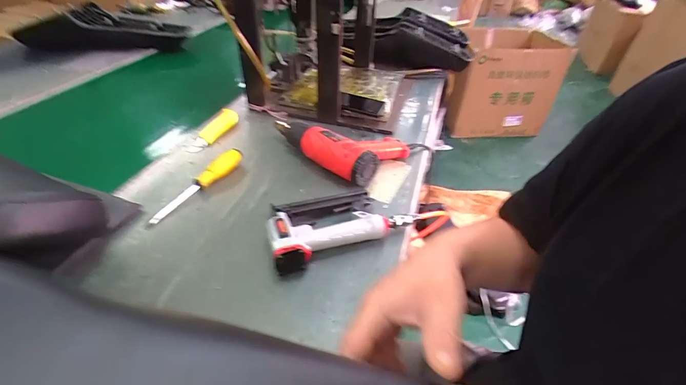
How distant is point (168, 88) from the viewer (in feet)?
4.208

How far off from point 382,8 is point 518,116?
1074mm

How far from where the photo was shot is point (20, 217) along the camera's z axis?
38.7 cm

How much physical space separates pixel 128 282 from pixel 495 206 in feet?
5.166

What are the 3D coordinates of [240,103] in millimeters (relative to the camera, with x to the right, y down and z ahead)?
(-273, -238, 904)

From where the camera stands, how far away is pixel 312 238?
523mm

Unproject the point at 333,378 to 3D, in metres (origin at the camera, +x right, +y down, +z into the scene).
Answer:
(-0.006, 0.107, 0.195)

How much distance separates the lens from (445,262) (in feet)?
1.001

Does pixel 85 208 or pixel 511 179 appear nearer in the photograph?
pixel 85 208

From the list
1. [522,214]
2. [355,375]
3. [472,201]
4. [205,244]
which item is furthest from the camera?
[472,201]

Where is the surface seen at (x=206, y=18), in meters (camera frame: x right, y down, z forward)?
(-0.639, -0.814, 1.589)

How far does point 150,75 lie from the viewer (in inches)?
47.30

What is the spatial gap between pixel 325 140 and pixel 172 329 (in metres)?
0.516

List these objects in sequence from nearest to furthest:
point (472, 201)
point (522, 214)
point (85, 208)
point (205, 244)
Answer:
1. point (522, 214)
2. point (85, 208)
3. point (205, 244)
4. point (472, 201)

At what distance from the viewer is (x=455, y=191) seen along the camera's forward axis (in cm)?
171.0

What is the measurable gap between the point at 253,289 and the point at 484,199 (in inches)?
56.72

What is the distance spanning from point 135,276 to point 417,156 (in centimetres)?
58.5

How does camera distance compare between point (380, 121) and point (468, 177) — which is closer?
point (380, 121)

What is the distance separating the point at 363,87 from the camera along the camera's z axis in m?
0.983

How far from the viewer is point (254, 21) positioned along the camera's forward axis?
79.9cm

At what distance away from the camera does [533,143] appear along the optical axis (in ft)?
7.608

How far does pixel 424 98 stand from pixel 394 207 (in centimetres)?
52.1
